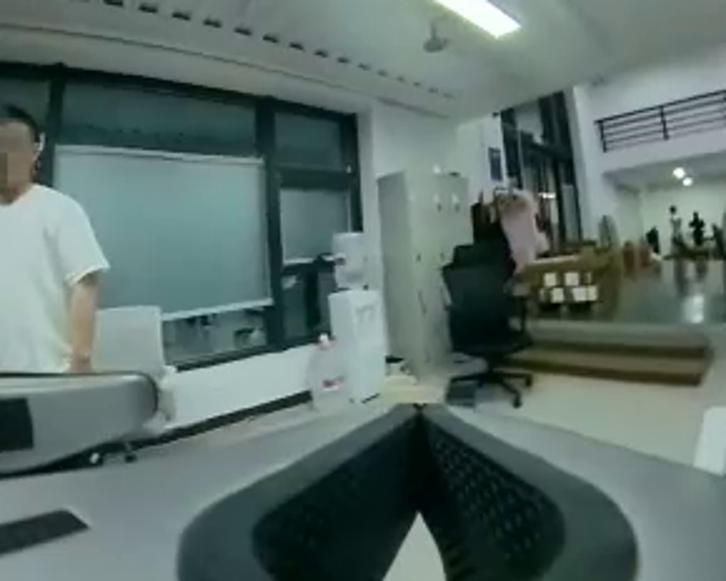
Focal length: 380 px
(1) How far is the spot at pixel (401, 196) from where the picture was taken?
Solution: Estimated at 3.189 m.
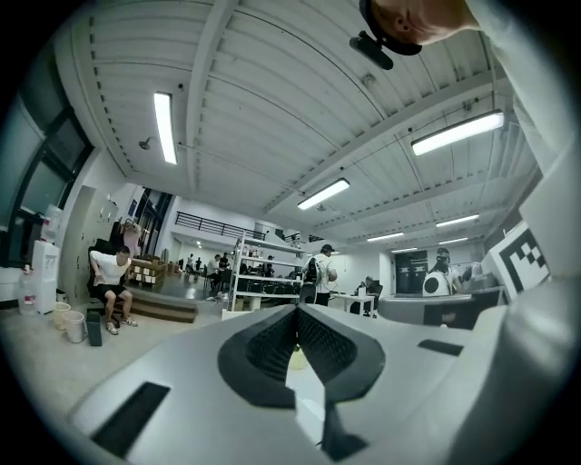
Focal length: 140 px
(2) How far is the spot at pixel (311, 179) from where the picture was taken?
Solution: Estimated at 2.169 m.
